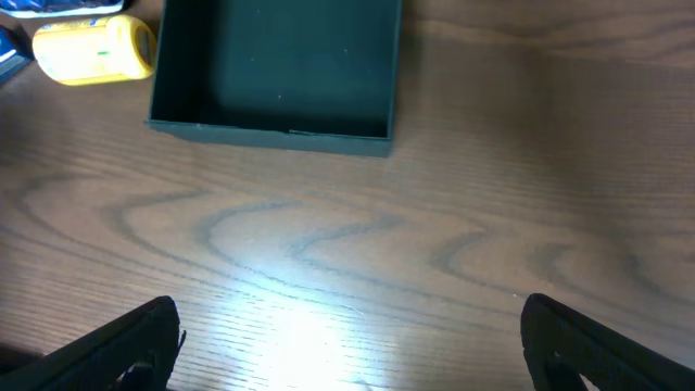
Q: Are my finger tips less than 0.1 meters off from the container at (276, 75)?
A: no
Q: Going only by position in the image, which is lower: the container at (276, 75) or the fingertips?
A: the fingertips
